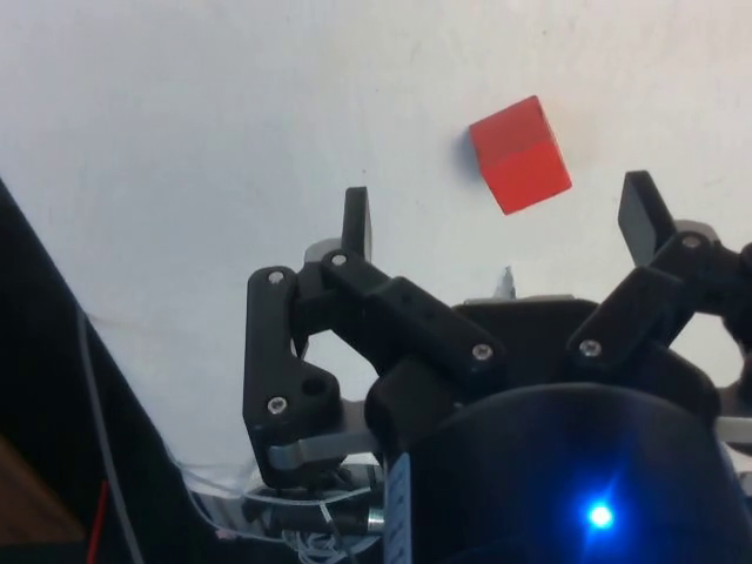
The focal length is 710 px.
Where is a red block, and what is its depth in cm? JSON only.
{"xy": [521, 155], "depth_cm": 46.0}
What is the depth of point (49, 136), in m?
0.49
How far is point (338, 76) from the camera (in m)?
0.47
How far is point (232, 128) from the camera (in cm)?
49.3
